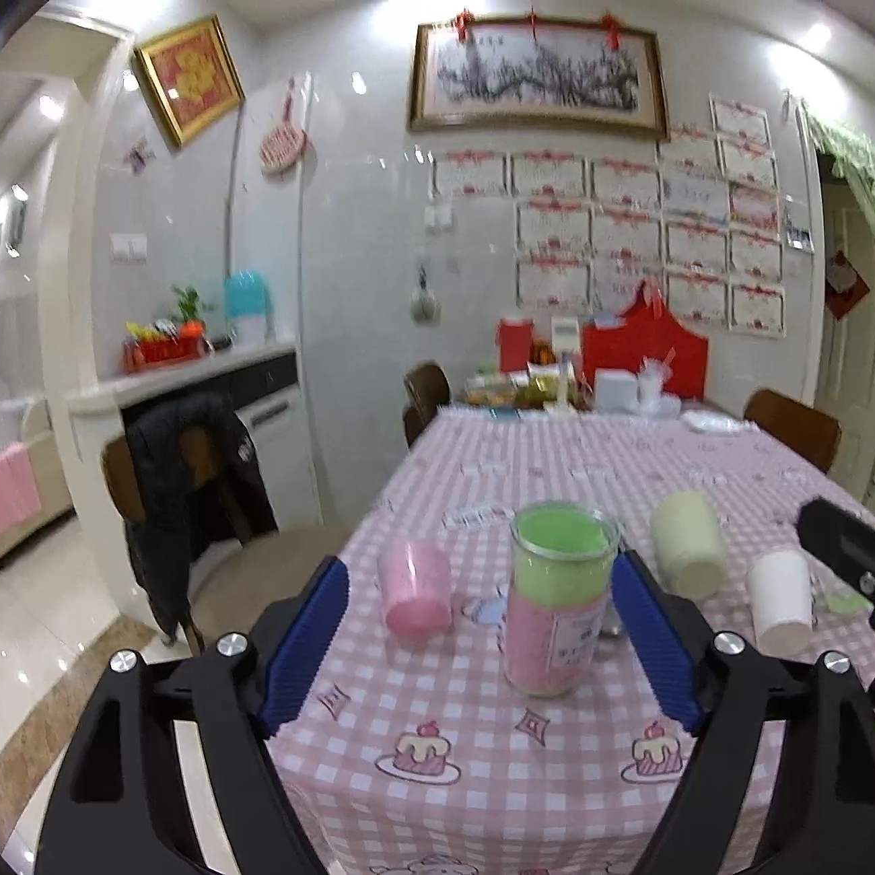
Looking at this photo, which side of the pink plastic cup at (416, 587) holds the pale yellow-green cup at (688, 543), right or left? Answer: Right
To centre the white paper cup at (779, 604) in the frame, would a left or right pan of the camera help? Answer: Right
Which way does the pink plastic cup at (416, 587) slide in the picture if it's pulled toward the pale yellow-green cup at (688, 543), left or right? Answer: Right
